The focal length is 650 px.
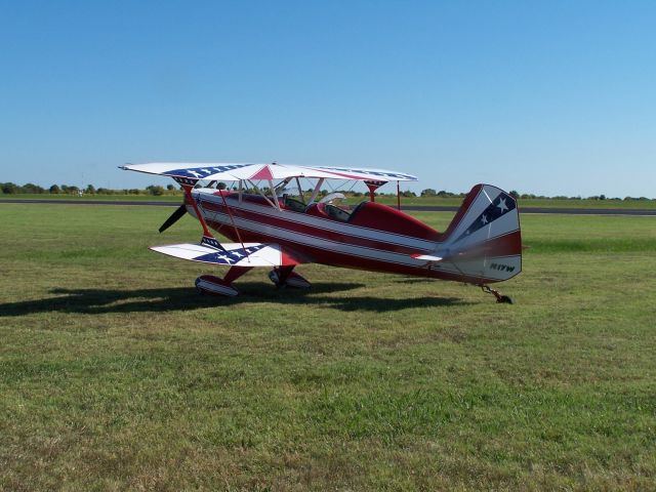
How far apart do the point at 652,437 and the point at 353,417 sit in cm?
203

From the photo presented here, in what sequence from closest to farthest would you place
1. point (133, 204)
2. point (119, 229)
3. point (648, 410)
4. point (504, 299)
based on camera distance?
point (648, 410)
point (504, 299)
point (119, 229)
point (133, 204)

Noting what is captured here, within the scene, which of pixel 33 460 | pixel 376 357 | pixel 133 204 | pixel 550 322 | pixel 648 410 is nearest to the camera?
pixel 33 460

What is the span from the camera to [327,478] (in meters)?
3.85

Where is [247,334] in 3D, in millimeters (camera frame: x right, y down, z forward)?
(-958, 1056, 7770)

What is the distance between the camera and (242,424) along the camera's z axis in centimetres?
469

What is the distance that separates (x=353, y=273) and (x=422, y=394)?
9093 mm

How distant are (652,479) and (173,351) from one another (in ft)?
15.4

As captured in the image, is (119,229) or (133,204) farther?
(133,204)

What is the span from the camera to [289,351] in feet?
22.5

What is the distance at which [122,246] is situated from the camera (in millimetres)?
19141

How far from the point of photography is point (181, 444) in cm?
434

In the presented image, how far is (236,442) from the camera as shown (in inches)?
173

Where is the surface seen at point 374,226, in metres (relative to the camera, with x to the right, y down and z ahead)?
(0.80, -0.34, 11.13)

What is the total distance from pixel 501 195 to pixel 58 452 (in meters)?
7.42

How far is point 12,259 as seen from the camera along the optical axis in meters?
15.5

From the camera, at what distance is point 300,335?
7660mm

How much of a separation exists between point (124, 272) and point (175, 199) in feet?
178

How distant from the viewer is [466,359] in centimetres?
646

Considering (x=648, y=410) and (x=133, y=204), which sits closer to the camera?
(x=648, y=410)

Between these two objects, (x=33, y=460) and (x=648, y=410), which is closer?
(x=33, y=460)

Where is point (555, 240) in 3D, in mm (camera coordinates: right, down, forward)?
(7644, -190, 21969)

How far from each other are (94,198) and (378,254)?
63.8 meters
